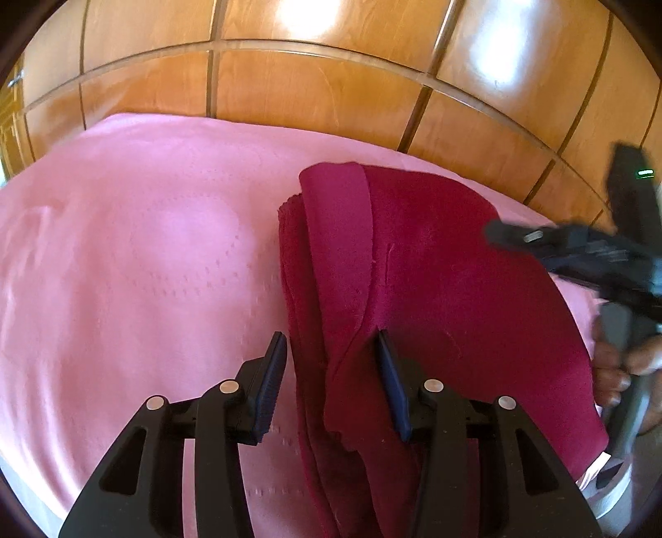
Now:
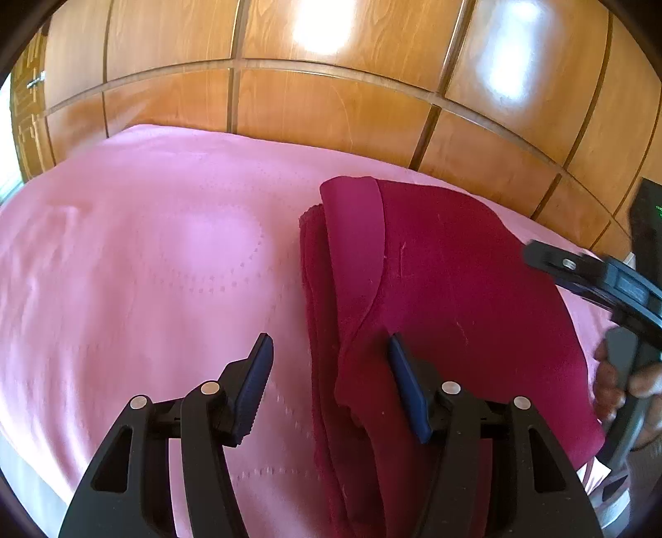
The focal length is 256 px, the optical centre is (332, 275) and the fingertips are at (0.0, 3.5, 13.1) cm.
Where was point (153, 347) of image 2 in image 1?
[127, 357]
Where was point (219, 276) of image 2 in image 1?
[193, 275]
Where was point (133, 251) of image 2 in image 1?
[106, 252]
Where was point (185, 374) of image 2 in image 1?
[162, 385]
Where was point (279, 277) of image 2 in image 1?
[258, 276]
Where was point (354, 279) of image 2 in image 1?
[339, 276]
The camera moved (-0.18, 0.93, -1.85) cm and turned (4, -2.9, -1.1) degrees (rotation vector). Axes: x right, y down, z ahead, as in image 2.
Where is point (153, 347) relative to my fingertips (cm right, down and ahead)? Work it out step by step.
Match in image 1: (127, 357)
Lens distortion: too large to triangulate
Depth by eye: about 13.8 cm
Right of the camera: about -12.3 cm
Down from the camera: about 4.9 cm
From the fingertips = (right, down, depth) - fingertips = (-12.3, 4.9, 13.8) - (0.0, 3.5, 13.1) = (-12.3, 1.4, 0.7) cm
Is that point where the fingertips would close? no
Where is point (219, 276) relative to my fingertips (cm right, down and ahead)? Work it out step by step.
Match in image 1: (193, 275)
Lens distortion: large, but it has little effect on this depth
Without the rotation = (193, 275) rotated by (-4, 2.9, 1.1) degrees = (209, 290)
Parallax in y = 290 - 276 = 14 px
Pixels from centre = 290 - 275 = 15 px
Depth = (focal length * move down - pixels from centre * move ahead) / parallax = (256 * 0.93 - 15 * (-1.85)) / 14 = (238.08 - (-27.75)) / 14 = 265.83 / 14 = 19.0 cm
Right of the camera: about -9.1 cm
Down from the camera: about 0.0 cm
From the fingertips = (right, down, depth) - fingertips = (-9.1, 0.0, 19.0) - (0.0, 3.5, 13.1) = (-9.1, -3.5, 5.9) cm
Is that point where the fingertips would close? no
